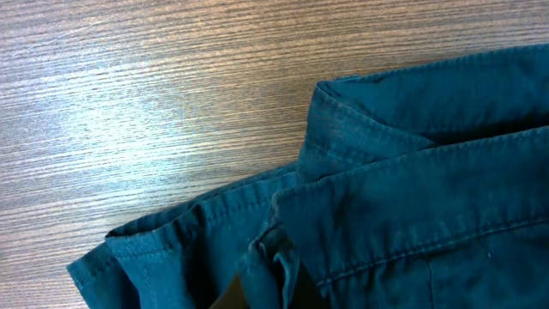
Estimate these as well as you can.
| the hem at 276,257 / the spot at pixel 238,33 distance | 11.1 cm |
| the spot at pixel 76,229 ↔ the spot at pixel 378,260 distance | 15.9 cm |
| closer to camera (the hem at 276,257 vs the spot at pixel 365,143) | the hem at 276,257 |
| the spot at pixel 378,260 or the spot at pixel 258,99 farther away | the spot at pixel 258,99 |
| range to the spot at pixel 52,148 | 14.9 cm |
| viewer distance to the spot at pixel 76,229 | 15.3 cm |
